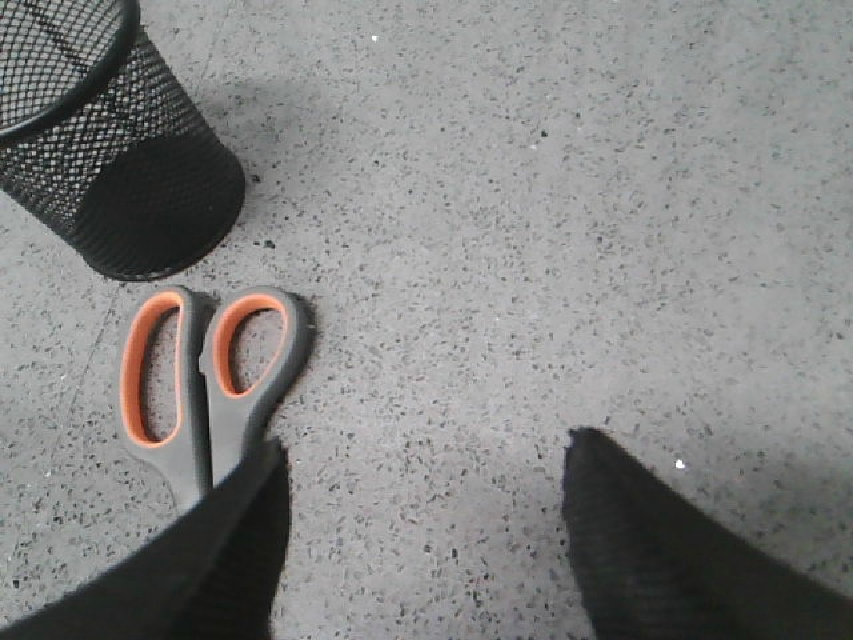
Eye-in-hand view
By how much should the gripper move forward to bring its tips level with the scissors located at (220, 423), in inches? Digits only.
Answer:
4.4
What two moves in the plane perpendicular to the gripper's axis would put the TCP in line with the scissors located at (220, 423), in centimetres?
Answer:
left by 7.6, then down by 5.3
